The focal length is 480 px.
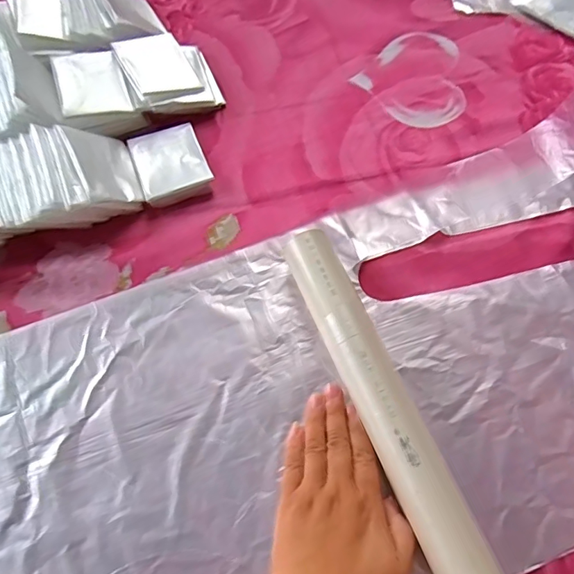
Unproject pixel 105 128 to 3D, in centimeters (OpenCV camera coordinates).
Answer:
(-17.0, -14.7, 47.1)

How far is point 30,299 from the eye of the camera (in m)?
0.412

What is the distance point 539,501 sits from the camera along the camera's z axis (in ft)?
1.035

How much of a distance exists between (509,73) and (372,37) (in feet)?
0.482

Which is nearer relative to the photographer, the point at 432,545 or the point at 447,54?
the point at 432,545

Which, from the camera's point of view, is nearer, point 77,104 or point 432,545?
point 432,545

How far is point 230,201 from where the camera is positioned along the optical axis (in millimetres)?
450

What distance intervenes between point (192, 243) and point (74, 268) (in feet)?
0.332

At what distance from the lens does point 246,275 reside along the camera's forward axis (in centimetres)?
41.0

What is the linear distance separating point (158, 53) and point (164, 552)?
0.454m

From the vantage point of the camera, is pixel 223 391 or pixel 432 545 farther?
pixel 223 391

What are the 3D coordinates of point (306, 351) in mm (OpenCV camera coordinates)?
(16, 51, 378)

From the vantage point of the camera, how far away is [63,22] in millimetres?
506

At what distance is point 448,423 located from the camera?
0.346 meters

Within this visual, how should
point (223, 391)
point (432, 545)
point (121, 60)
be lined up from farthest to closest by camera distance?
1. point (121, 60)
2. point (223, 391)
3. point (432, 545)

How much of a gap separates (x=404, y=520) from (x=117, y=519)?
0.198 m

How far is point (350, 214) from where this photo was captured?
0.432 metres

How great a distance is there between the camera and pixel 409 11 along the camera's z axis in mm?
544

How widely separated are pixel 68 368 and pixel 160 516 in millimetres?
140

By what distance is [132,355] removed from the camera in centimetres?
39.0

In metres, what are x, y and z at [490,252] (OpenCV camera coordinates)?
(0.173, -0.028, 0.408)

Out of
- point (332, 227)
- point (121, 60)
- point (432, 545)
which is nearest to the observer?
point (432, 545)

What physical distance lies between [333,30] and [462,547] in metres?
0.509
